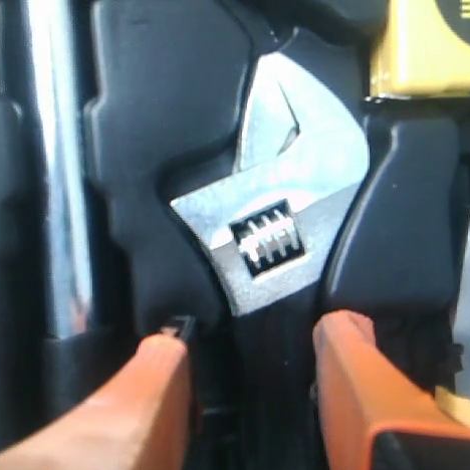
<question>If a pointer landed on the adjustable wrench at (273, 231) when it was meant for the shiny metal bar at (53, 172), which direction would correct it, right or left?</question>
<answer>Left</answer>
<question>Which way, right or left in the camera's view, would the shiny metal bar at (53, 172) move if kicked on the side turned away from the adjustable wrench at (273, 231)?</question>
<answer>Right</answer>
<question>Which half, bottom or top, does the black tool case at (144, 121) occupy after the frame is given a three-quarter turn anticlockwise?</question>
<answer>Top</answer>
